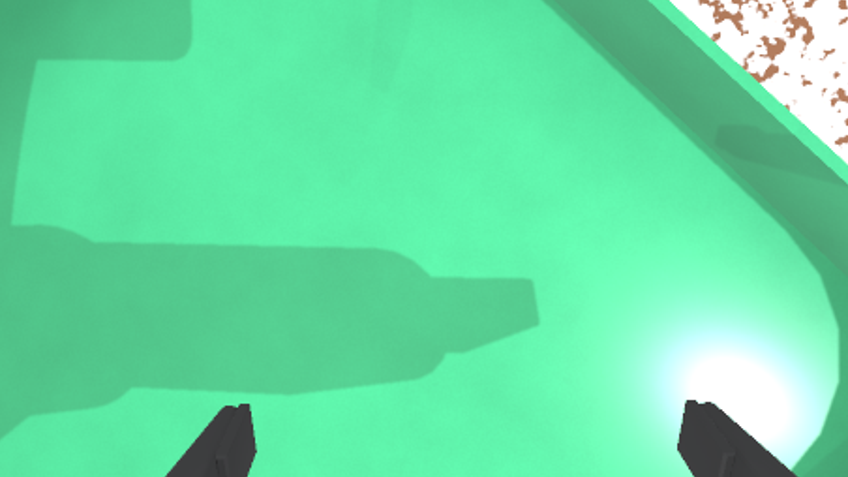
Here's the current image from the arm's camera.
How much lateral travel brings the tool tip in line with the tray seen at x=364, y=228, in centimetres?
left: 2.6 centimeters

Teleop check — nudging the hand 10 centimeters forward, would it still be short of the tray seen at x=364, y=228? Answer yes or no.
no

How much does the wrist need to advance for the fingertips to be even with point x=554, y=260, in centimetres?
roughly 6.0 centimeters

